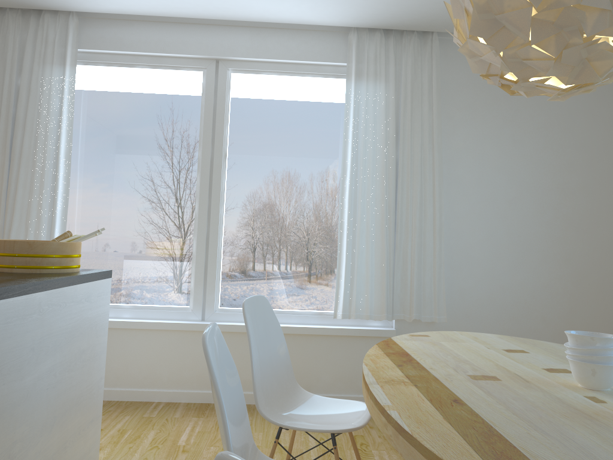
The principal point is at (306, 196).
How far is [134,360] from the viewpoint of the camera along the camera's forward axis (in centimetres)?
367

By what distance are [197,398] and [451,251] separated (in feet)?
6.79

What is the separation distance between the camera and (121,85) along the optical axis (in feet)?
12.9

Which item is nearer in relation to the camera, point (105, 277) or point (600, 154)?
point (105, 277)

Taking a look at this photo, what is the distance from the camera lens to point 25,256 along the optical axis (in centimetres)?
228

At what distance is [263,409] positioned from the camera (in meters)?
1.95

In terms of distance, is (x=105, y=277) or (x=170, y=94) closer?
(x=105, y=277)

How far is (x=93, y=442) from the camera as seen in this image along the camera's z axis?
2545 millimetres

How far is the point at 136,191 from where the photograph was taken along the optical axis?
3865 mm

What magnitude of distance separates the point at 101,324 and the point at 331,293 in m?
1.74

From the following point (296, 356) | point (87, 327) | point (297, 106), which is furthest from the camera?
point (297, 106)

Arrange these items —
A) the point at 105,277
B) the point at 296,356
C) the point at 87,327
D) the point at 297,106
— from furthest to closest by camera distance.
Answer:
the point at 297,106, the point at 296,356, the point at 105,277, the point at 87,327

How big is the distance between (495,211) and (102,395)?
9.33 ft

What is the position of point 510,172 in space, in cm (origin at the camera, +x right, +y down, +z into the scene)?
(150, -18, 391)

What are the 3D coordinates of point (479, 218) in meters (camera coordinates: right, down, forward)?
(1.26, 0.16, 3.87)

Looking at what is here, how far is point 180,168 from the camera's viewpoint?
12.8ft

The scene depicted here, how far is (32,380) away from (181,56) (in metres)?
2.64

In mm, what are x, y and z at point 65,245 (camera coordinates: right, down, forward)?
(-1085, 219, 2385)

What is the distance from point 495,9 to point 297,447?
2.47m

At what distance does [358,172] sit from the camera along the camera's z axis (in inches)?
149

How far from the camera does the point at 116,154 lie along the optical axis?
3883 mm

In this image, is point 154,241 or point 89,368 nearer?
point 89,368

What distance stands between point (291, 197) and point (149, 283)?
47.0 inches
